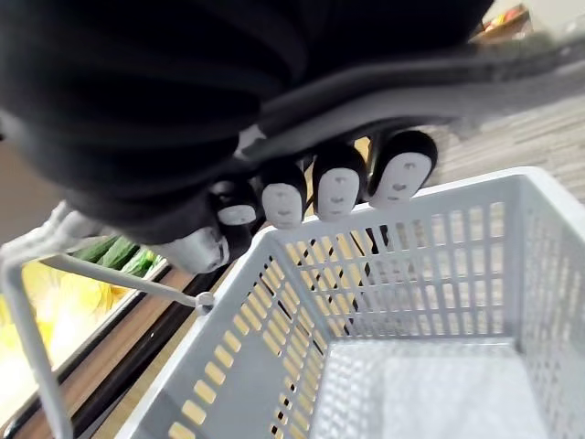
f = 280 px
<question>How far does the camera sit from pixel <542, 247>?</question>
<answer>From where the picture was taken, pixel <542, 247> is about 0.167 m away.</answer>
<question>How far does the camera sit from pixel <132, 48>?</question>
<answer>From where the picture was taken, pixel <132, 48> is about 0.042 m away.</answer>
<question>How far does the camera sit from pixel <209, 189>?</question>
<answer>From where the picture was taken, pixel <209, 189> is about 0.080 m away.</answer>
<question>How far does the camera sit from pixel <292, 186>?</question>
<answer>From where the picture was taken, pixel <292, 186> is about 0.082 m away.</answer>
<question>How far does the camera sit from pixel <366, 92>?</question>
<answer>From where the picture was taken, pixel <366, 92> is about 0.065 m away.</answer>
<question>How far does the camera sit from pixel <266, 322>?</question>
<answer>From where the picture was taken, pixel <266, 322> is about 0.284 m away.</answer>
